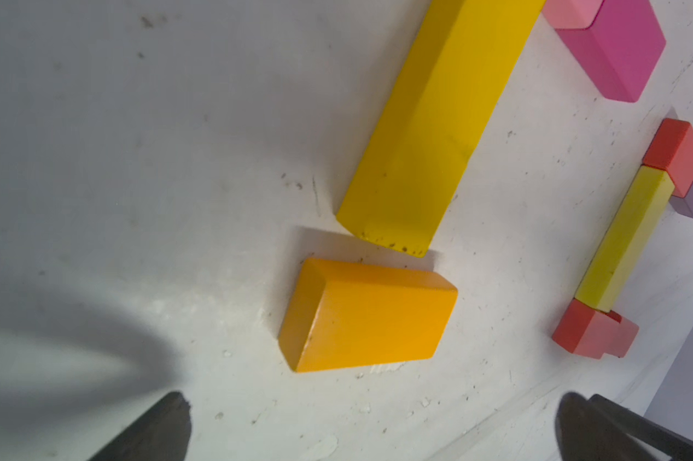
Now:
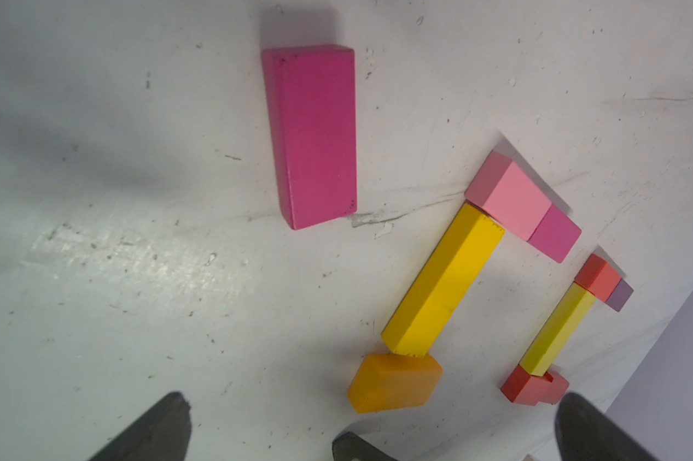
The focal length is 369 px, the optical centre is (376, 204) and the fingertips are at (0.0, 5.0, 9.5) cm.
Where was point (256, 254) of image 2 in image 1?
out of view
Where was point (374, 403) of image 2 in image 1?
[332, 353]
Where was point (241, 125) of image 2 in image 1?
out of view
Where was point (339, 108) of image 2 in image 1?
out of view
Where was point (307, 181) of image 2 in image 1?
out of view
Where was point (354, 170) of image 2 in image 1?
out of view
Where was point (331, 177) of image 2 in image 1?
out of view
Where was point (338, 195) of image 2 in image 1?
out of view
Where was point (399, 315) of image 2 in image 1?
[370, 157]
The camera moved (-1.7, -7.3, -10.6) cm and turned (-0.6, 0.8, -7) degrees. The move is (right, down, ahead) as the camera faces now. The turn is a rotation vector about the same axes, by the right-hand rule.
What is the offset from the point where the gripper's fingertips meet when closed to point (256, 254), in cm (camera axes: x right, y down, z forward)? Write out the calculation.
In image 1: out of view, so can't triangulate
Depth by eye ≈ 15.4 cm
Right of the camera ≈ -5.0 cm
Down from the camera ≈ 1.9 cm
Offset = (right, down, depth) - fingertips = (-5.0, 1.9, 15.4) - (0.0, 5.0, 9.5) = (-5.0, -3.1, 5.9) cm
Between the fingers? no
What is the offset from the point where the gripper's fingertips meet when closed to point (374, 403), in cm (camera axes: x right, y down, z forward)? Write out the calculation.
In image 1: (332, 353)
Lens distortion: small, but non-square pixels can throw off triangulation
Depth by eye ≈ 22.0 cm
Right of the camera ≈ -0.1 cm
Down from the camera ≈ 11.1 cm
Offset = (right, down, depth) - fingertips = (-0.1, 11.1, 22.0) - (0.0, 5.0, 9.5) = (-0.1, 6.1, 12.5) cm
Between the fingers? no
